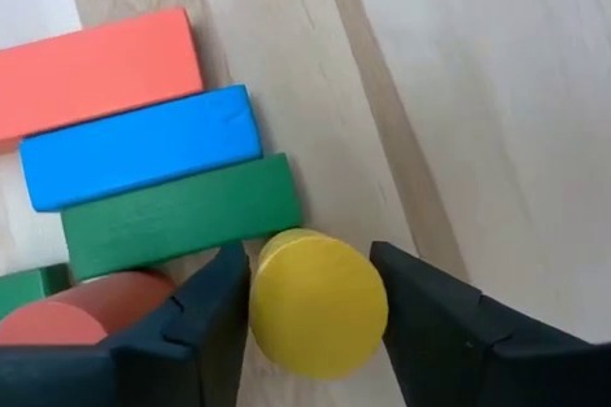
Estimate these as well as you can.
<question>Is `depth(the yellow cylinder at pixel [319, 297]) - depth(the green bar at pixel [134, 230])` positive or negative?</question>
<answer>negative</answer>
<question>If the camera's view of one object were obstructed by the other after lining them up, which would be doing the obstructing, the green bar or the yellow cylinder at pixel [319, 297]?</question>
<answer>the yellow cylinder</answer>
<question>Looking from the camera, should the label 'the yellow cylinder at pixel [319, 297] is on the left of the green bar' be rejected?</question>
<answer>yes</answer>
<question>Would the green bar have to shift left in the image to move horizontally toward the yellow cylinder at pixel [319, 297]?</question>
<answer>no</answer>
